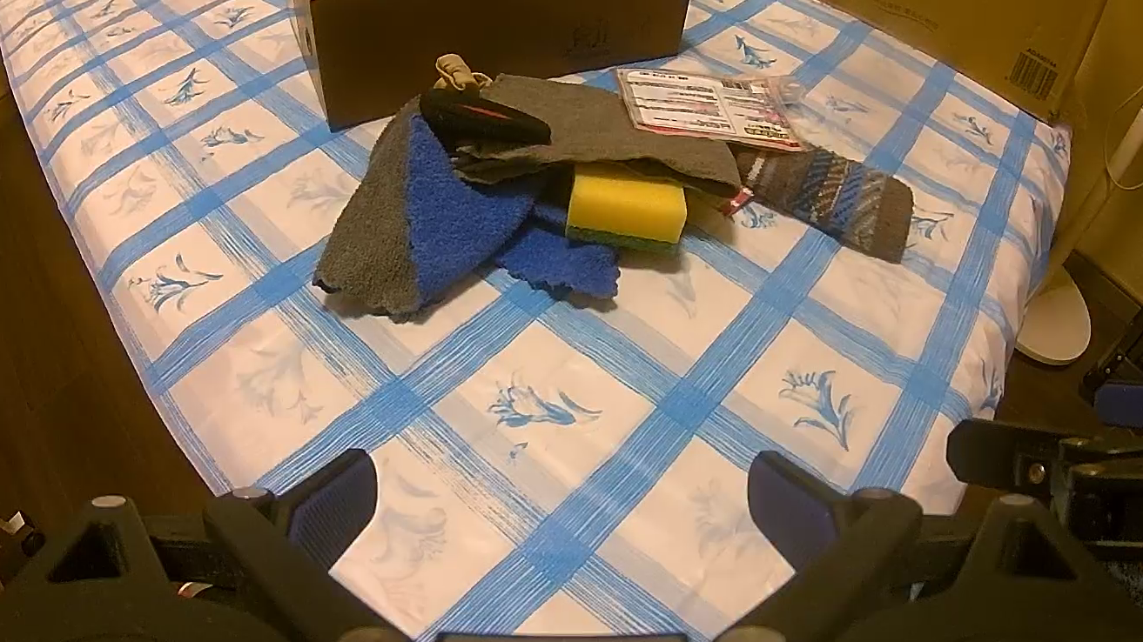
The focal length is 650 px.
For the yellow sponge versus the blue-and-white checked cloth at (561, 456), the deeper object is the yellow sponge.
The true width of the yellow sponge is 5 centimeters.
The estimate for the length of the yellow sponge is 7 centimeters.
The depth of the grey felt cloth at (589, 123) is 44 centimeters.
